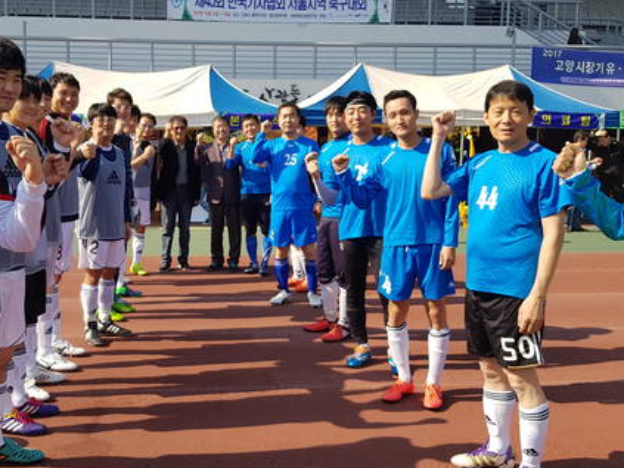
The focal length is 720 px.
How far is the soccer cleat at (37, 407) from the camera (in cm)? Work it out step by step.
Edges: (18, 405), (59, 414)
Real size ≈ 22.8 cm
Size in pixels = √((59 - 18)² + (414 - 405)²) = 42 px
Depth = focal length × real size / size in pixels = 720 × 22.8 / 42 = 390.9 cm
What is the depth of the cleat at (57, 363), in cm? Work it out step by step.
Edges: (37, 354), (74, 371)
Real size ≈ 27.2 cm
Size in pixels = √((74 - 37)² + (371 - 354)²) = 41 px
Depth = focal length × real size / size in pixels = 720 × 27.2 / 41 = 477.7 cm
